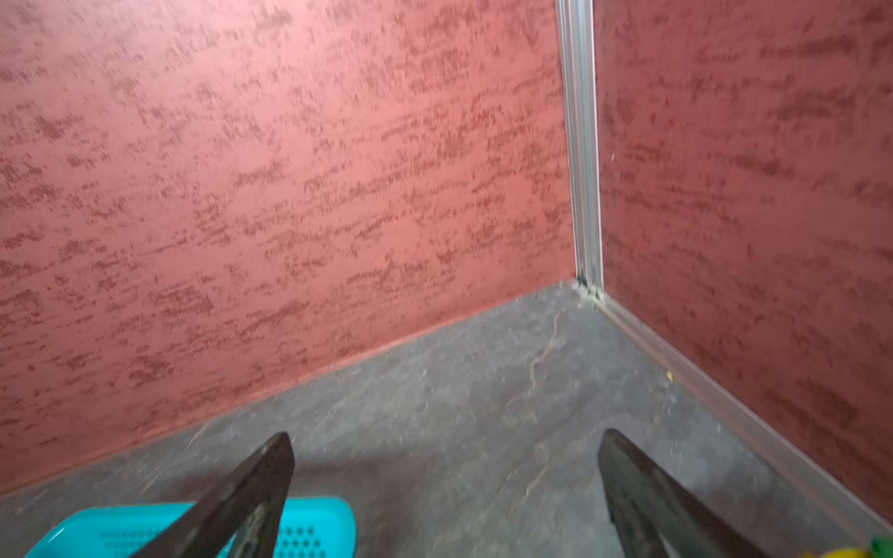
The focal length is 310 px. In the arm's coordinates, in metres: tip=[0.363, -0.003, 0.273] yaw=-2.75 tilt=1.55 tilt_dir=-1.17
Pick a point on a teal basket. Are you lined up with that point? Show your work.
Teal basket: pixel (317, 526)
Going straight down, the gripper lands: below the image
Gap right in the image ≈ -0.161 m
Gap up in the image ≈ 0.076 m
Image right, in the arm's axes = (cos(yaw), sin(yaw)) = (cos(-2.75), sin(-2.75)) = (-0.924, -0.382)
Image up, in the arm's axes = (-sin(yaw), cos(yaw)) = (0.382, -0.924)
Move = gap right × image right + gap up × image up = -0.161 × (-0.924, -0.382) + 0.076 × (0.382, -0.924) = (0.178, -0.009) m
Target = tip + move = (0.363, -0.003) + (0.178, -0.009) = (0.541, -0.012) m
Length of the move = √(0.178² + (-0.009)²) = 0.178 m
Lined up (within 0.02 m)? 0.178 ≥ 0.02, so no
